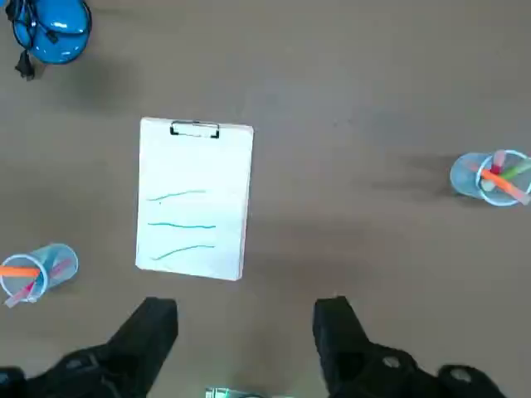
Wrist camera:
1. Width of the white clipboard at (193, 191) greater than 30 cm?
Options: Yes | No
No
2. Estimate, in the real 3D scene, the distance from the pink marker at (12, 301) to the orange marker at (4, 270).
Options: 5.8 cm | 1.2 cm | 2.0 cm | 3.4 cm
5.8 cm
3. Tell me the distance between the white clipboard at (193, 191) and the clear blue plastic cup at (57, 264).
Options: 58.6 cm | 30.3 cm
30.3 cm
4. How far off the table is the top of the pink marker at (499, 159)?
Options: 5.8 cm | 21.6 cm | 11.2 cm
11.2 cm
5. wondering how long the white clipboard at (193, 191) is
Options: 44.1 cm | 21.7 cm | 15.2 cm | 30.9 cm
30.9 cm
